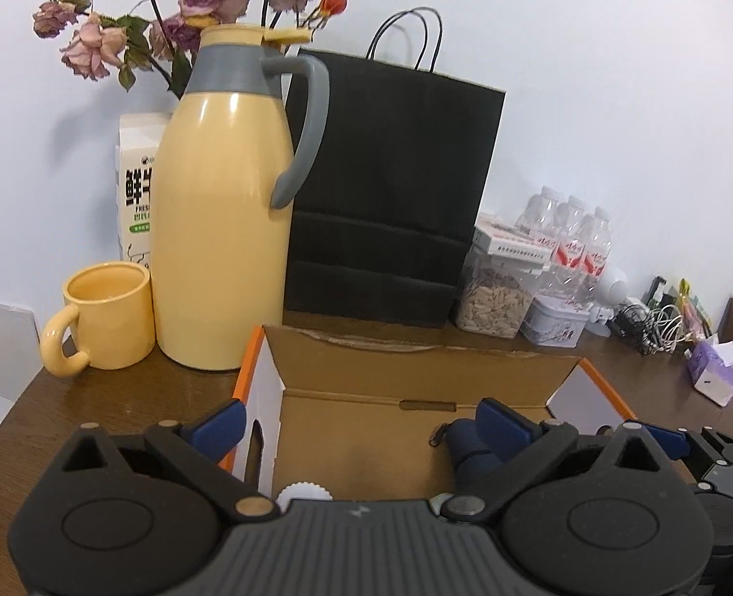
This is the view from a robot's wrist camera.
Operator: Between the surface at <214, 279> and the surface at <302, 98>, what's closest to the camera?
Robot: the surface at <214, 279>
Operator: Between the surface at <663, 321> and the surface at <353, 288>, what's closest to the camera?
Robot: the surface at <353, 288>
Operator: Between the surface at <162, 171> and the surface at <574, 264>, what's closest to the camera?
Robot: the surface at <162, 171>
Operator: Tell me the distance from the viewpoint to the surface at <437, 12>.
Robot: about 40.6 centimetres
